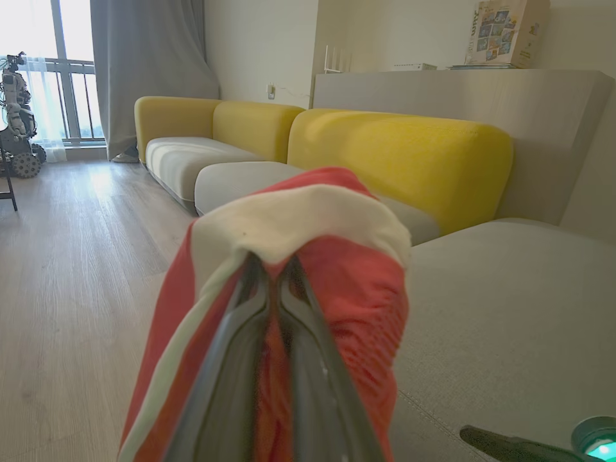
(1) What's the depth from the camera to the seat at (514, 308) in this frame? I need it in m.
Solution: Roughly 0.60 m
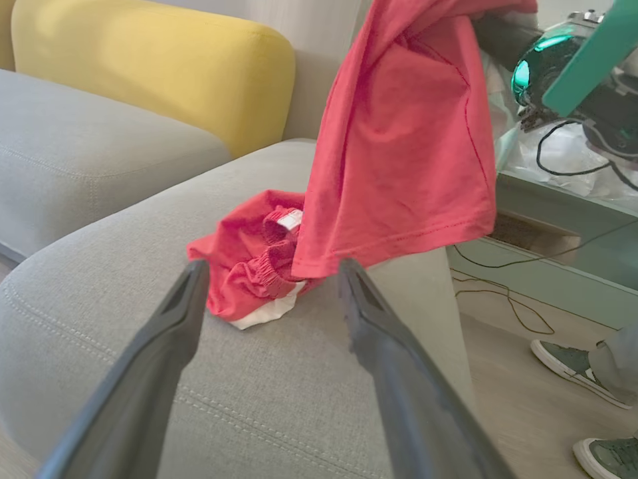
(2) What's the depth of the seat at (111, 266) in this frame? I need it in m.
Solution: Roughly 0.33 m
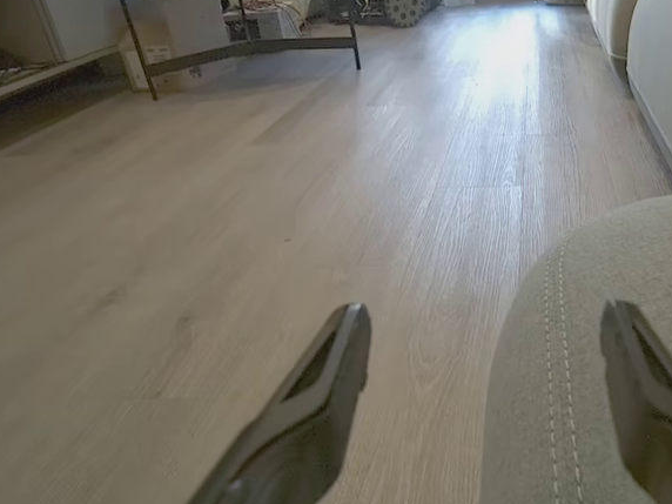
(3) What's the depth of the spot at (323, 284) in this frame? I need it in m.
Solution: Roughly 0.93 m
